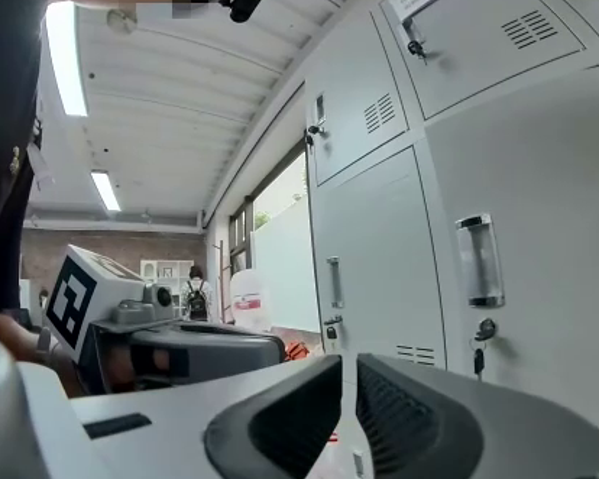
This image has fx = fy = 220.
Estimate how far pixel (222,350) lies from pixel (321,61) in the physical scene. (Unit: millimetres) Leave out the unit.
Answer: 766
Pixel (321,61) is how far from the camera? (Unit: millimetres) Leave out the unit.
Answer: 574
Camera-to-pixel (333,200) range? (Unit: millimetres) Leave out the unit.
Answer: 472
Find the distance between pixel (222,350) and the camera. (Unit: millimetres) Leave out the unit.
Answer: 134
